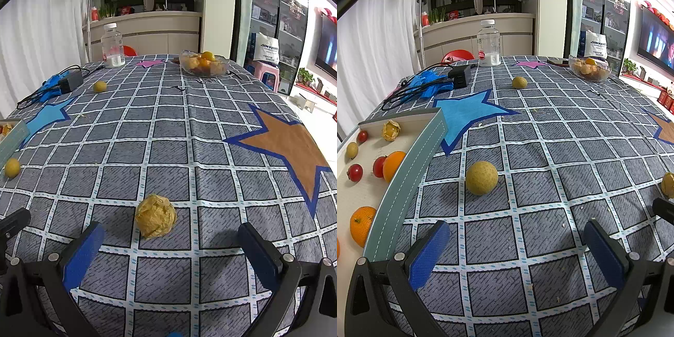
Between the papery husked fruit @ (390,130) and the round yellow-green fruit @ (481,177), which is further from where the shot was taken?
The papery husked fruit

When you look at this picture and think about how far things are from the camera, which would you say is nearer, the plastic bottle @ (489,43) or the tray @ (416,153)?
The tray

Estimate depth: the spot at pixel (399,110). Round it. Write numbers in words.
Twenty-seven centimetres

